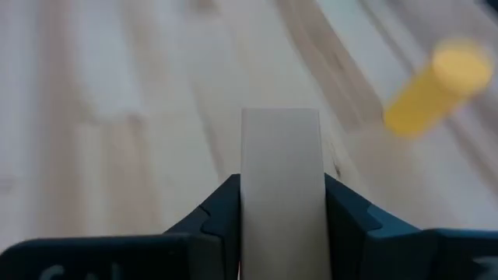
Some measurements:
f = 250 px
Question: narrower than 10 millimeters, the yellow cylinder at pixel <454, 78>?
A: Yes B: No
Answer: B: No

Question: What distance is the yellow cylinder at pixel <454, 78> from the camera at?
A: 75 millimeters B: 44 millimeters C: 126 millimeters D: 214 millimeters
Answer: C: 126 millimeters

